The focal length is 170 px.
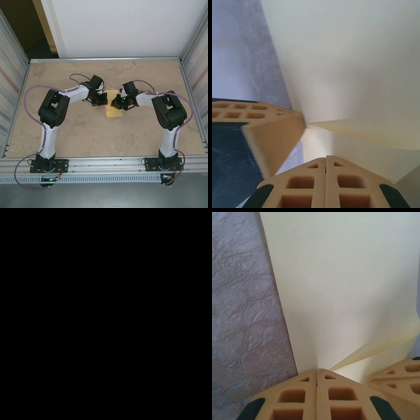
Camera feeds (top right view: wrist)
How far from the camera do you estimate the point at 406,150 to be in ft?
0.218

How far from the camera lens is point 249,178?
93 millimetres

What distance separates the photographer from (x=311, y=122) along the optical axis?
112mm

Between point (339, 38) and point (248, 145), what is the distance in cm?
6.8

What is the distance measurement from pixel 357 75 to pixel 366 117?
0.020m

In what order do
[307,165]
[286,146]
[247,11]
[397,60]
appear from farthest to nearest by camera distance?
[247,11]
[286,146]
[307,165]
[397,60]

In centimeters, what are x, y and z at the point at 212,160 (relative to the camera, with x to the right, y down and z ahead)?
(-5.0, 2.7, 8.5)

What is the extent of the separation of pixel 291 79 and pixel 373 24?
0.066 m

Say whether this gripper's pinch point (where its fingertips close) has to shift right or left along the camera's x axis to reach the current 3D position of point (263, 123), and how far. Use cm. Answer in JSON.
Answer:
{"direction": "left", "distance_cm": 3.3}

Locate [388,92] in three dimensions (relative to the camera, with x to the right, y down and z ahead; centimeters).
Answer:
(2.8, -0.5, 6.5)

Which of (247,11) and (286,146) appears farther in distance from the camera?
(247,11)

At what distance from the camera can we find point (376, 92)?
69 millimetres

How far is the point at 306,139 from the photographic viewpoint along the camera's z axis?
12.3cm

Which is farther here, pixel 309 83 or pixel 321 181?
pixel 309 83

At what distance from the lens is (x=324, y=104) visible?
9.7 centimetres

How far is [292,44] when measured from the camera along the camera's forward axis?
102 mm

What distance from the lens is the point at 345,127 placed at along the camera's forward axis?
8.9cm

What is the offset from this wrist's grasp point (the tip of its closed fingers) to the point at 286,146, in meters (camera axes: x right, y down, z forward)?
(-0.024, -0.008, 0.009)

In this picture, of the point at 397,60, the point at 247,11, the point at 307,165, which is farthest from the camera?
the point at 247,11

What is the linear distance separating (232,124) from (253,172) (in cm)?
2.8

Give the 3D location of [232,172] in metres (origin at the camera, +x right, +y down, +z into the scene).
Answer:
(-0.043, 0.035, 0.089)

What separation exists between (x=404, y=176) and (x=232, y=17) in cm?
18.1

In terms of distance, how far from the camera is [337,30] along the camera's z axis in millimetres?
75

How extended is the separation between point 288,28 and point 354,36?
47mm

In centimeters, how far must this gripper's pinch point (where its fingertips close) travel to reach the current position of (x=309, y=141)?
3.0

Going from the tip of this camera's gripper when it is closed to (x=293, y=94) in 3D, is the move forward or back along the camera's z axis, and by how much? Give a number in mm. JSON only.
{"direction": "forward", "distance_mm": 24}

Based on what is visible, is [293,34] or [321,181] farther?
[293,34]
